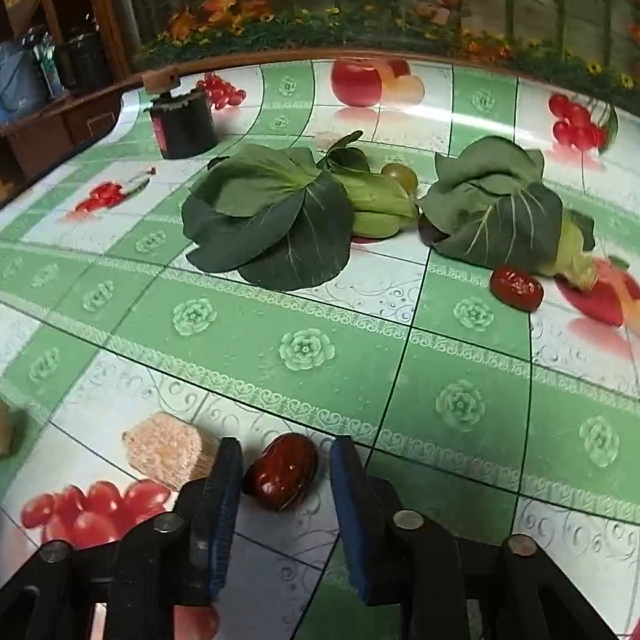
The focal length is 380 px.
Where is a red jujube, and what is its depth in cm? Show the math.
Location: (281, 471)
Edge pixels: (258, 503), (312, 440)
Apparent size = √((312 - 258)² + (503 - 440)²) = 83 px
Actual size ≈ 2.6 cm
Depth = focal length × actual size / apparent size = 380 × 2.6 / 83 = 11.9 cm
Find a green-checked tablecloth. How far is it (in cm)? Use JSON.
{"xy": [460, 404], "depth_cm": 13.6}
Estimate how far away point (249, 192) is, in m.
0.20
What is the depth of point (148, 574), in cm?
6.1
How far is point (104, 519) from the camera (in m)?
0.12
